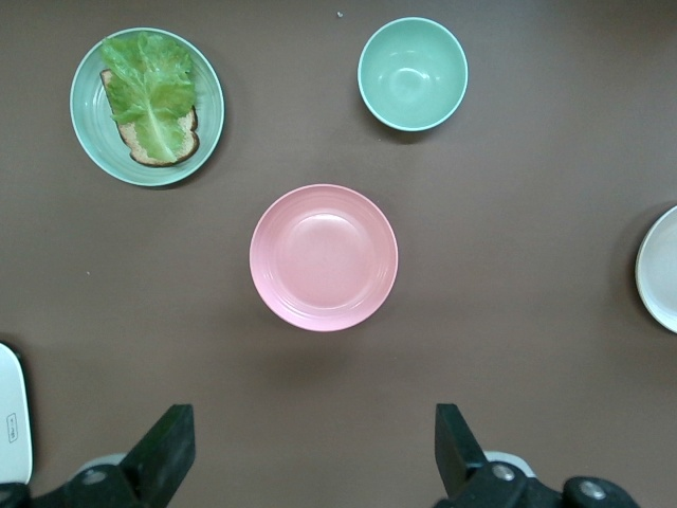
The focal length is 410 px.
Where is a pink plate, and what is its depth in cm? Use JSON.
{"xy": [325, 257], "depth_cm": 57.3}
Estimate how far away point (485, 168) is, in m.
0.564
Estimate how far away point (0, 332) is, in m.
0.584
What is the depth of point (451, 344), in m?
0.586
